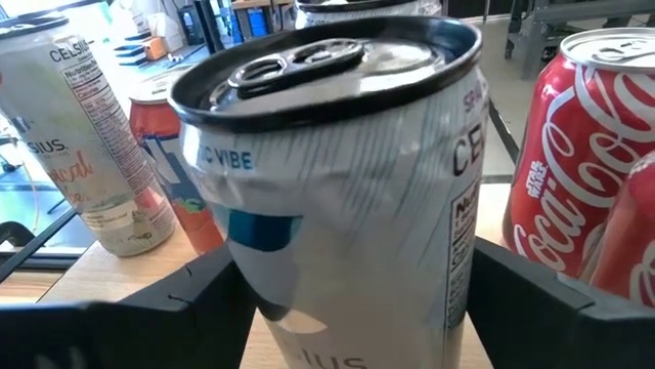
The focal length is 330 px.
Keeping the tall pale can at (x=76, y=144) visible while masking the white can at (x=348, y=205), from which side of the image should a card slide in: right or left?
right
If someone said the white can at (x=348, y=205) is farther from the camera than the tall pale can at (x=76, y=144), would they be wrong or right?
wrong
Measuring the tall pale can at (x=76, y=144)'s sideways offset from the gripper along the camera's right-to-left axis, is it negative or positive?
positive
Suppose a depth sensor read the white can at (x=348, y=205) as exactly as far away as the tall pale can at (x=76, y=144), and the reading for the tall pale can at (x=76, y=144) was accurate. Was the reading for the white can at (x=348, y=205) too low or too high?
too high
